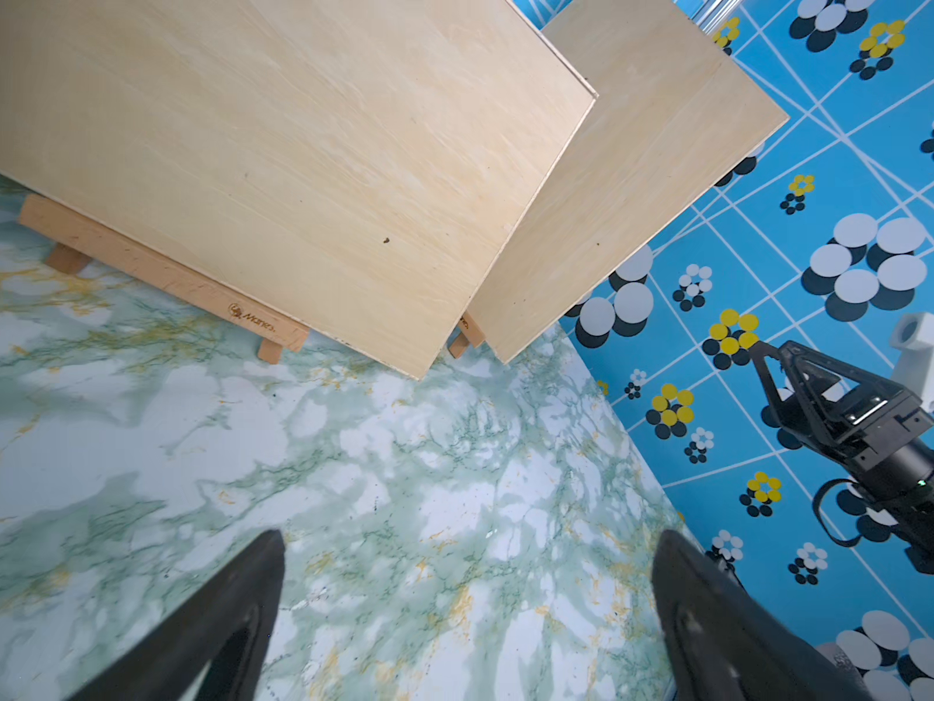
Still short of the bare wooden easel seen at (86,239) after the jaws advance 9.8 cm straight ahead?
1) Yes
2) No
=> 1
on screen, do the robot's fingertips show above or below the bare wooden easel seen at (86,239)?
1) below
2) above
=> 1
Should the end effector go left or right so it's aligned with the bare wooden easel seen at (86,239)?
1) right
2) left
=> 2
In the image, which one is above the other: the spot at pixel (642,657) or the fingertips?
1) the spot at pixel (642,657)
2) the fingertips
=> 2
